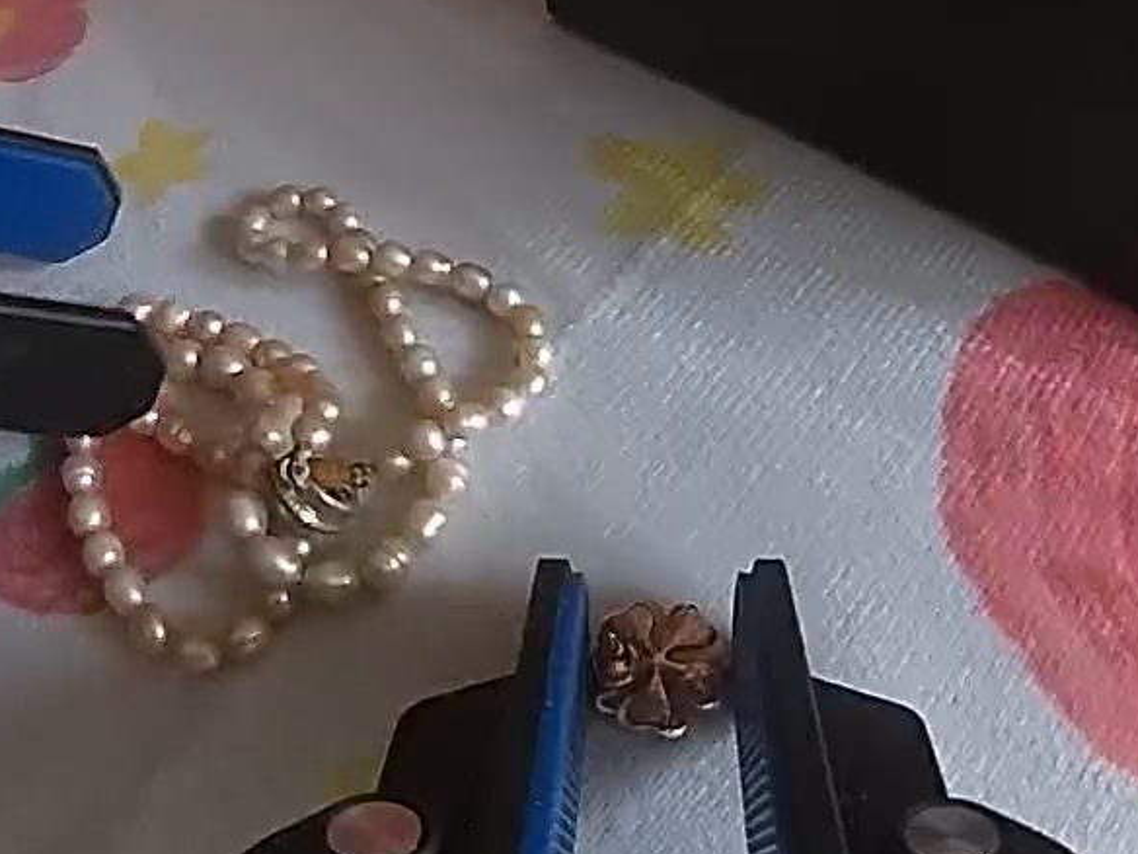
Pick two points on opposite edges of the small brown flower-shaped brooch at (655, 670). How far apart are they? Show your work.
True size ≈ 1.5 cm
Edges: (643, 734), (670, 600)
Size in pixels = √((670 − 643)² + (734 − 600)²) = 137 px
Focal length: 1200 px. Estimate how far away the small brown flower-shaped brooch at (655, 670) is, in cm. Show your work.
Depth = focal length × true size / size in pixels = 1200 × 1.5 / 137 = 13.1 cm
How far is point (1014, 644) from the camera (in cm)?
12.8
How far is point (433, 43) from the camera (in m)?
0.196
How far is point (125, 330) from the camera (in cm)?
13.2
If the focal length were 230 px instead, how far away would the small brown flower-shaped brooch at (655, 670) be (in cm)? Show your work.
Depth = focal length × true size / size in pixels = 230 × 1.5 / 137 = 2.5 cm
